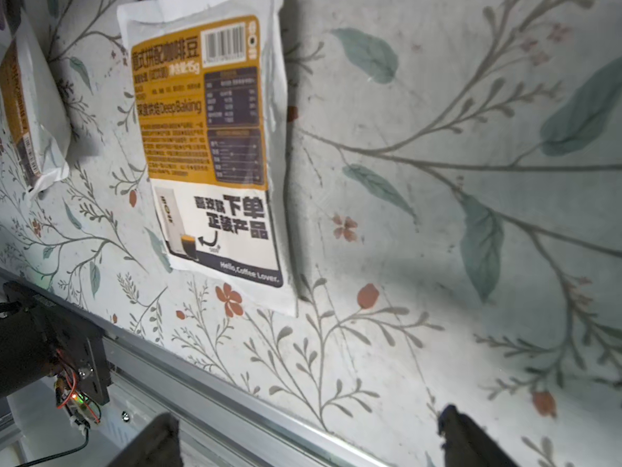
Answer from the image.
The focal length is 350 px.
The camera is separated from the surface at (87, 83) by 21 centimeters.
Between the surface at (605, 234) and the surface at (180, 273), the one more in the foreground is the surface at (605, 234).
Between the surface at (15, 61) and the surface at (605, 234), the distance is 29 centimeters.
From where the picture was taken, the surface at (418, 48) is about 10 centimeters away.
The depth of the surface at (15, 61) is 21 centimeters.
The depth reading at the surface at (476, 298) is 11 centimeters.
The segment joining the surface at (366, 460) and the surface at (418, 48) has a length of 15 centimeters.
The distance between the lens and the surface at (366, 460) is 16 centimeters.
